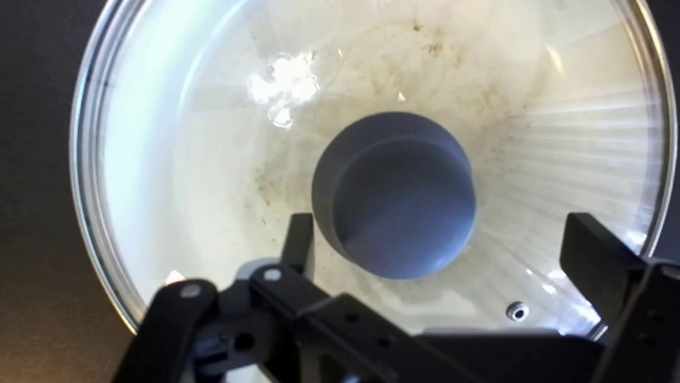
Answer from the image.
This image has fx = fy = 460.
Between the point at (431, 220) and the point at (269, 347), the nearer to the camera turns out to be the point at (269, 347).
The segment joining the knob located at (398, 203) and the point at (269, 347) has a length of 7 cm.
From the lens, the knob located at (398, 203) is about 16 cm away.
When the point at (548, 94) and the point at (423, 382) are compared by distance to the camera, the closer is the point at (423, 382).
